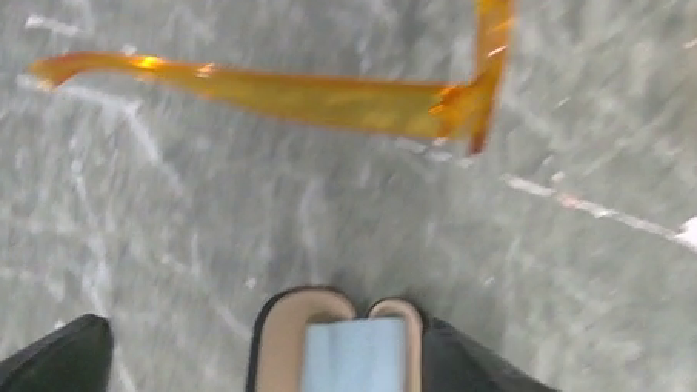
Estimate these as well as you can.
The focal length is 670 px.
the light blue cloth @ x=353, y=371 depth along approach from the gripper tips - 8.3 centimeters
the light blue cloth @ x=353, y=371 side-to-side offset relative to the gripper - 3.6 centimeters to the right
